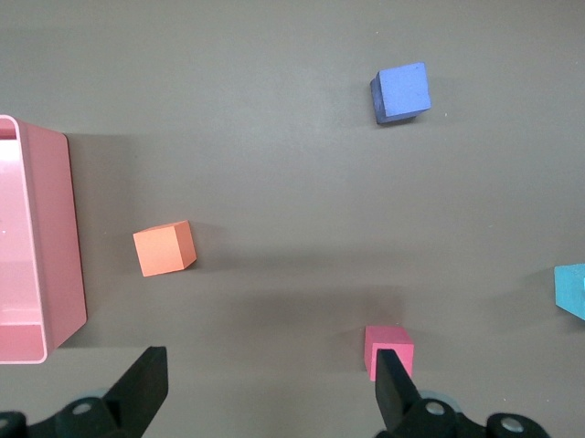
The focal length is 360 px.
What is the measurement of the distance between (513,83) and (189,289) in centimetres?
56.8

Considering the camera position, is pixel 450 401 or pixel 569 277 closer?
pixel 569 277

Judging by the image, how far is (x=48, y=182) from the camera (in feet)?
1.569

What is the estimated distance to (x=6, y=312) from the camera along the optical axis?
56.8 cm

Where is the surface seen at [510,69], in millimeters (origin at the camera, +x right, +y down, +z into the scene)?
(304, -217, 497)

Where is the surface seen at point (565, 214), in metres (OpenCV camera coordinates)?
(0.402, -0.012, 0.523)

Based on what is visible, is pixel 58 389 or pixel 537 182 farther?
pixel 58 389

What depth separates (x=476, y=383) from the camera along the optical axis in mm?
564

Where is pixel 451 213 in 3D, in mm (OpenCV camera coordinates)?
(232, -15, 527)

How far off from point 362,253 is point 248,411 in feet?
1.064

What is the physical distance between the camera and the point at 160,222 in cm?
54.2

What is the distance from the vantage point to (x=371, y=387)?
1.870ft

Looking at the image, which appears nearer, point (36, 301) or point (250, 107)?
point (250, 107)

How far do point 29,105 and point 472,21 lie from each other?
65.1 centimetres

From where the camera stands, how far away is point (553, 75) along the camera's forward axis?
496mm

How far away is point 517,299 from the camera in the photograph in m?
0.543

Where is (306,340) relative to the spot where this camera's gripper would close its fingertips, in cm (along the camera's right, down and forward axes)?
(2.8, 12.5, 39.8)

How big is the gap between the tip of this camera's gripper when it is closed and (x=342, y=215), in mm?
384

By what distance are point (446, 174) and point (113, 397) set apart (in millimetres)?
510

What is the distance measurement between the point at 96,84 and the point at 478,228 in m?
0.606

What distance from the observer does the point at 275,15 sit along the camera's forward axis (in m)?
0.496

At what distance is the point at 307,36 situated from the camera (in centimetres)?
49.8

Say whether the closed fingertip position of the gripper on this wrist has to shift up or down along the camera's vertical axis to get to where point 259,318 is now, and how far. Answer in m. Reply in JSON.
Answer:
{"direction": "down", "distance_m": 0.090}

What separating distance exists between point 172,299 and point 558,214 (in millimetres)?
602

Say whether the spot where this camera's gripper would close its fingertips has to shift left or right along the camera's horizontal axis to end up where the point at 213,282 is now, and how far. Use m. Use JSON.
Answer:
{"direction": "left", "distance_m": 0.118}
